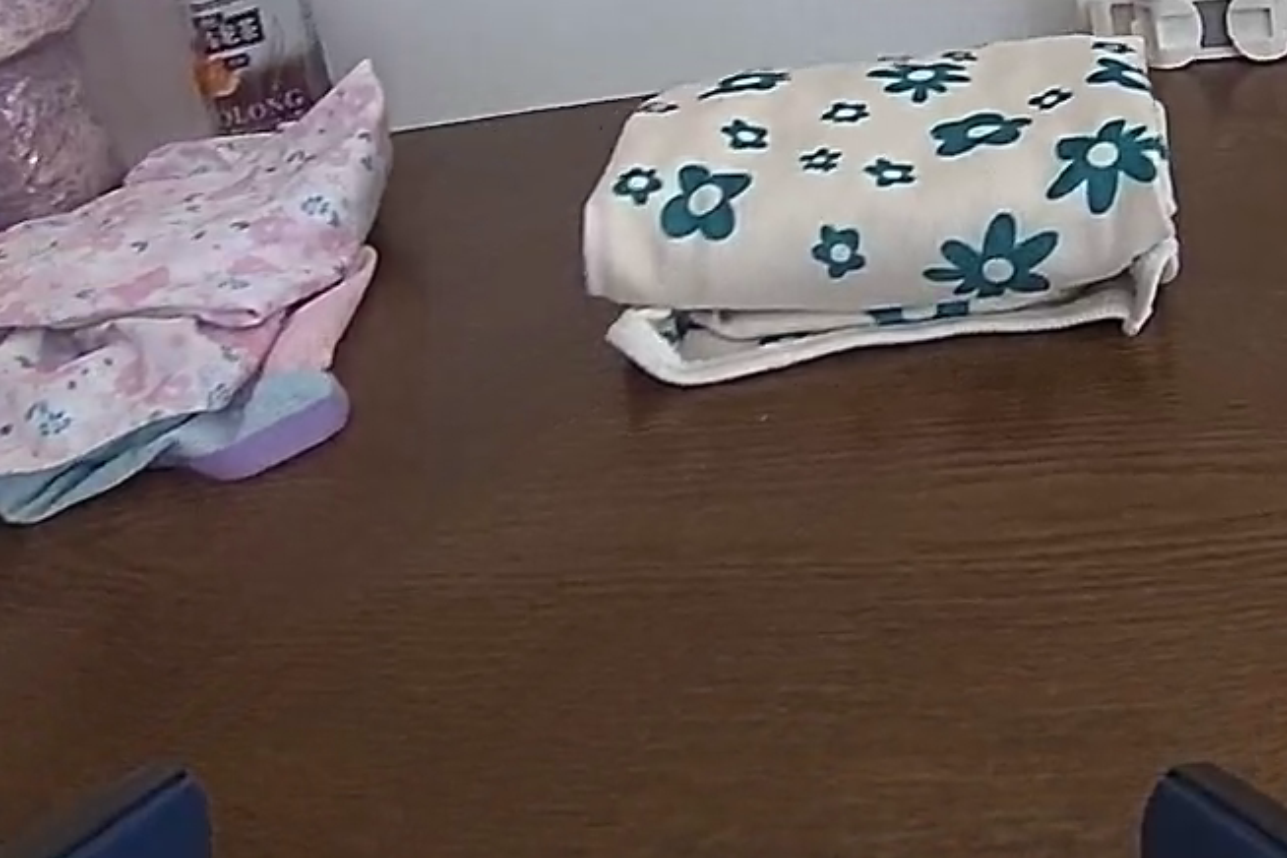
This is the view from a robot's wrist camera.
If the camera panned left, would the pink floral garment at [52, 339]'s distance from the centre of the view grow?
A) yes B) no
Answer: B)
Pushing it toward the image centre, which direction does the pink floral garment at [52, 339] go: right or left?
A) right B) left
Answer: A)
